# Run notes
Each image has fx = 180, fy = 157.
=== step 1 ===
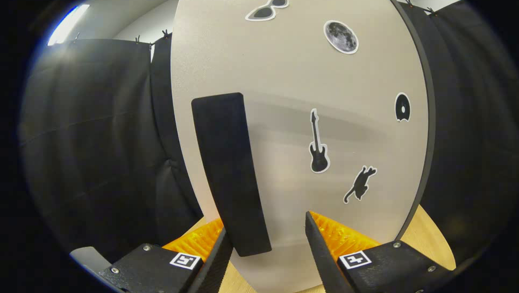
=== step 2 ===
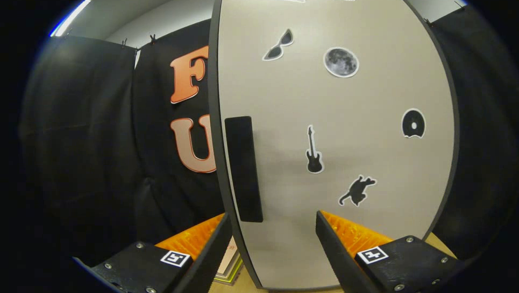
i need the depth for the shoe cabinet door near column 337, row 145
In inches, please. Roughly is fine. about 8 inches
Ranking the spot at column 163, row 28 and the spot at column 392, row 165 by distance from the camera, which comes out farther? the spot at column 163, row 28
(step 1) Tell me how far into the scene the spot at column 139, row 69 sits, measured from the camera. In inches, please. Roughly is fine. about 33 inches
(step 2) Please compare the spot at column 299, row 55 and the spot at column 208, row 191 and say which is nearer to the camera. the spot at column 299, row 55
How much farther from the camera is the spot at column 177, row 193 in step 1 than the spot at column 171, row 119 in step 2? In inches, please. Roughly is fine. 8 inches
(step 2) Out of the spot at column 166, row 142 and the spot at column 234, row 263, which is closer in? the spot at column 234, row 263
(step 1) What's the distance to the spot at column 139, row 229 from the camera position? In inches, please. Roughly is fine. about 30 inches
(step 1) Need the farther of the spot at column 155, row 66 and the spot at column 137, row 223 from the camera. the spot at column 155, row 66
